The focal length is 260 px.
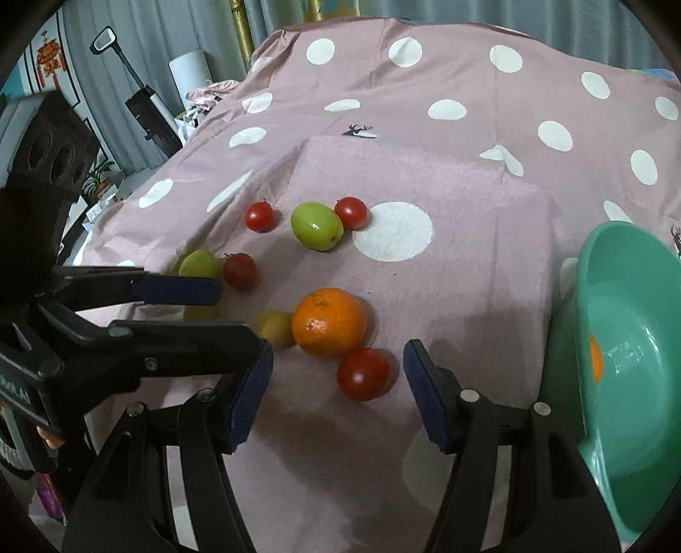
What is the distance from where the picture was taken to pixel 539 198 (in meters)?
0.18

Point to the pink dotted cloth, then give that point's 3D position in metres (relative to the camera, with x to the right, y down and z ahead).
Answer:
[468,238], at (0.102, -0.033, 0.193)

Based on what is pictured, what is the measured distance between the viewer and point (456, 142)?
296 millimetres

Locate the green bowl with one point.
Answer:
(616,297)

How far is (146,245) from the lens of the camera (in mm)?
246

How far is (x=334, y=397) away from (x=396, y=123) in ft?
1.27

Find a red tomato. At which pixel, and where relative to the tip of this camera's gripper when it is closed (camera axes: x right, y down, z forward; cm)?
(364, 374), offset (1.0, 1.4, -0.1)

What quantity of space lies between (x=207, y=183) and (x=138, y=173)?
6.762 ft

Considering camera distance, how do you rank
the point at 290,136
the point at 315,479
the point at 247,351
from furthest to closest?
the point at 290,136
the point at 315,479
the point at 247,351

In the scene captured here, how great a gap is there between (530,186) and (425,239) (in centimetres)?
12.6

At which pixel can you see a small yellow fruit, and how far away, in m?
(274, 327), 0.157 m

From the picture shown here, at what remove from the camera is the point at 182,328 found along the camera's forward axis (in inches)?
2.70

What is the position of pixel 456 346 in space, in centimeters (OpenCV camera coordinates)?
(6.7, 4.0, 14.0)

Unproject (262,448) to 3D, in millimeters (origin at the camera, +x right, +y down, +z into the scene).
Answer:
(-45, 96, 120)

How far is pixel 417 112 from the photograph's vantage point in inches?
14.65

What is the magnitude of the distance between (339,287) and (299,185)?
0.450ft

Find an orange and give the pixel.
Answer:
(596, 356)

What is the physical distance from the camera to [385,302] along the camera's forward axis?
0.18 metres

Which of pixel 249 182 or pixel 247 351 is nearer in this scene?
pixel 247 351

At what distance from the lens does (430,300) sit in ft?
0.55

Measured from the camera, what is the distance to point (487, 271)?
0.17 m

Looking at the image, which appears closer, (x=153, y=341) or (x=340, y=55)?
(x=153, y=341)
